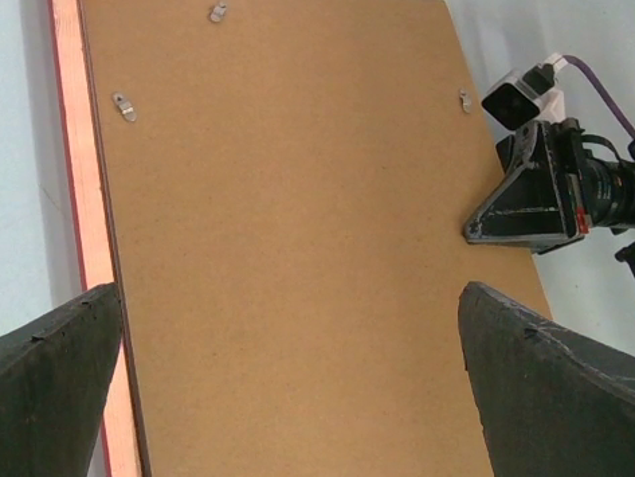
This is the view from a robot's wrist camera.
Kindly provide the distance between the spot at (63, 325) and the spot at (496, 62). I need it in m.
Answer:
approx 0.578 meters
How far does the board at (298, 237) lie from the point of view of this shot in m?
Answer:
Somewhere near 0.393 meters.
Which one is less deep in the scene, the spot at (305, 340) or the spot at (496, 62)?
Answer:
The spot at (305, 340) is closer to the camera.
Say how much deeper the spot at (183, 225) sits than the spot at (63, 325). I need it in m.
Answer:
I'd say 0.253 meters.
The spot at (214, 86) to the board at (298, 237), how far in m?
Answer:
My estimate is 0.121 meters.
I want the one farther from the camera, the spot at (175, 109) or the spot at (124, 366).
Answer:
I'd go with the spot at (175, 109).
